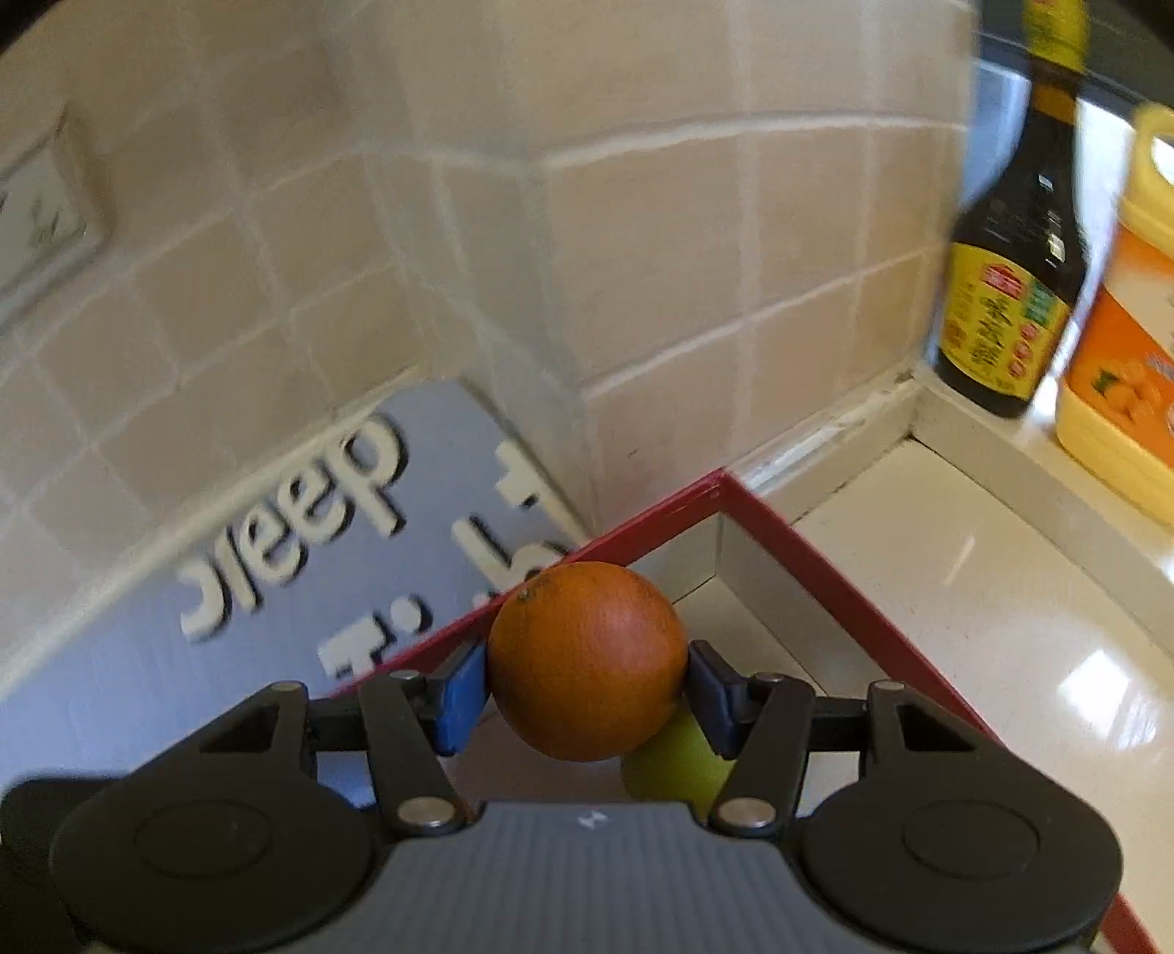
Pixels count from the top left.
Q1. Is a finger opening of 3 centimetres wide enough for the round brown fruit seen at (588, 647)? (yes/no)
A1. No

Q2. In camera-relative terms, what left/right, up/down and forward/back movement carries the green fruit seen at (674, 766) to the position of the round brown fruit seen at (588, 647)? Give it in centimeters.
A2. 2.2 centimetres to the left, 3.5 centimetres up, 1.3 centimetres back

